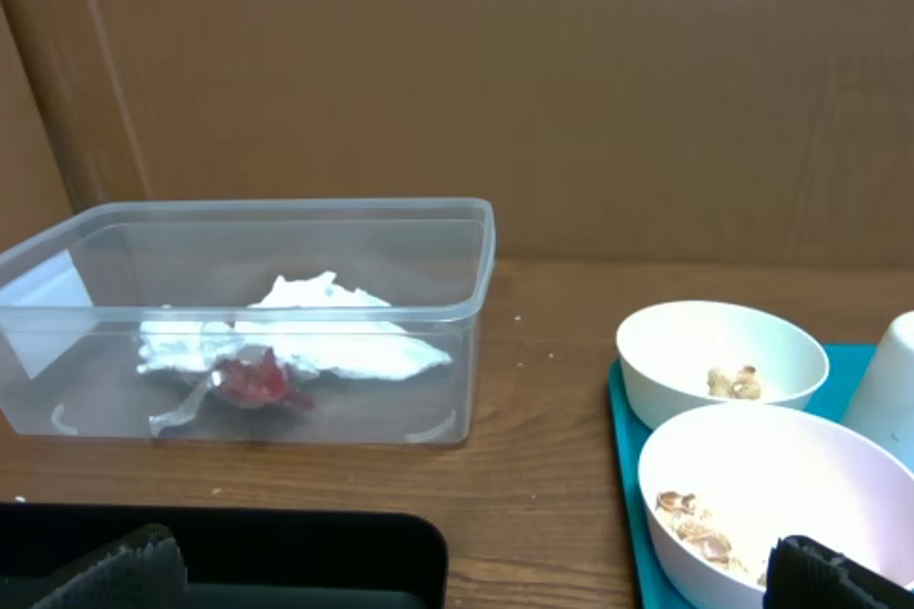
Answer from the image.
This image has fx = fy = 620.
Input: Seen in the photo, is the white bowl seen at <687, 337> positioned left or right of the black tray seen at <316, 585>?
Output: right
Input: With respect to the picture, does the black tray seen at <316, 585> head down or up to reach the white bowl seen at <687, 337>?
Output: up
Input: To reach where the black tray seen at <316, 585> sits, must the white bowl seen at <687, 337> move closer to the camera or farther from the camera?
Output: closer
